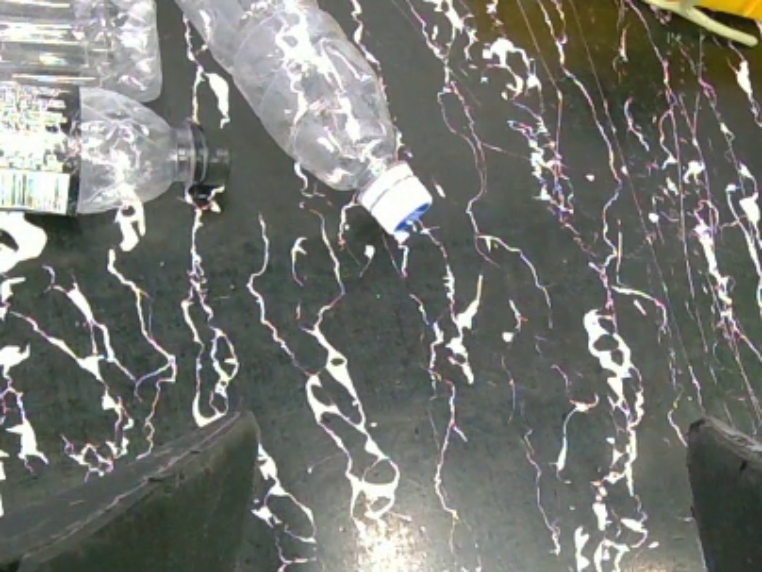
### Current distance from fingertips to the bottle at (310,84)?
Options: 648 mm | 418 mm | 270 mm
270 mm

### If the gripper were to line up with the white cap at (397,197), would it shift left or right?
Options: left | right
left

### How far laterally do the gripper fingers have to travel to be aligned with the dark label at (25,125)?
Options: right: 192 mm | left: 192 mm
left: 192 mm

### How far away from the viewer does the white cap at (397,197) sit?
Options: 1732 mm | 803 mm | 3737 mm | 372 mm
372 mm

